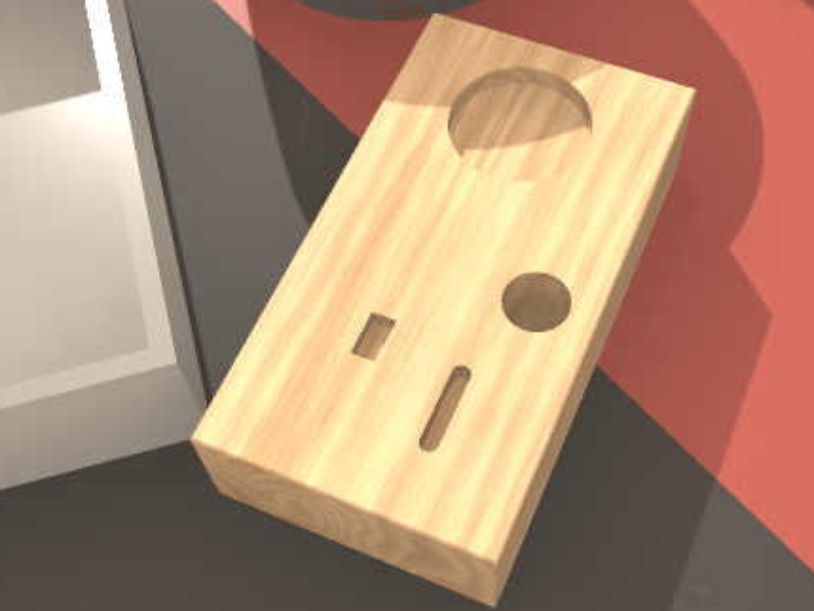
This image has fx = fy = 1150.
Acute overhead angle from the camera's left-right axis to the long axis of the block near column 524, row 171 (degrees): 66°
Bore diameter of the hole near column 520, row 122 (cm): 3.3 centimetres
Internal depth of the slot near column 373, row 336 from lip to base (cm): 0.4 centimetres
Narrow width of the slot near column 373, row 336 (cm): 0.6 centimetres
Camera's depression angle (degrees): 60°
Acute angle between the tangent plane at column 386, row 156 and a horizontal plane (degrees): 0°
